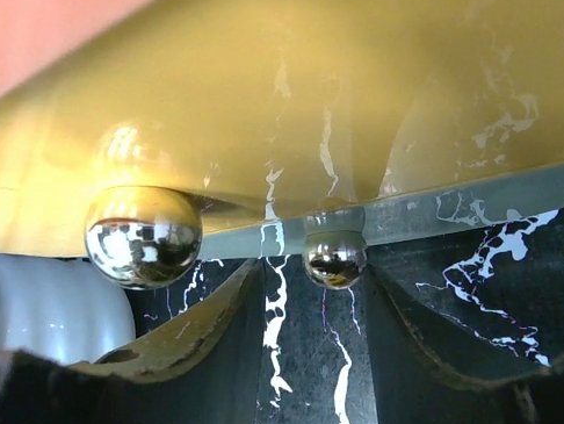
1. How wide must the gripper open to fit around the small shiny knob at (143, 229)? Tell me briefly.
About 2.2cm, judging by the image.
2. Say the depth of the small shiny knob at (143, 229). Tell me briefly.
Roughly 8.5cm from the viewpoint.
